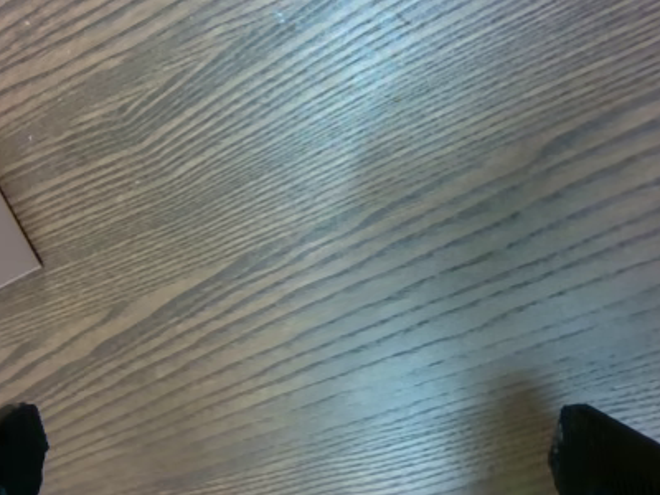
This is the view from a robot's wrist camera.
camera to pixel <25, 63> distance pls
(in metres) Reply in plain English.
The depth of pixel <25, 63> is 0.253 metres.
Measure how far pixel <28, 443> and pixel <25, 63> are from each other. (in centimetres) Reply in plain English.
The actual distance between pixel <28, 443> and pixel <25, 63> is close to 23.0 centimetres.
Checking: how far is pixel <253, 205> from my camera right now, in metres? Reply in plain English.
The camera is separated from pixel <253, 205> by 0.254 metres.
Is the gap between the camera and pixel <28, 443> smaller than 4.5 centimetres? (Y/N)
N
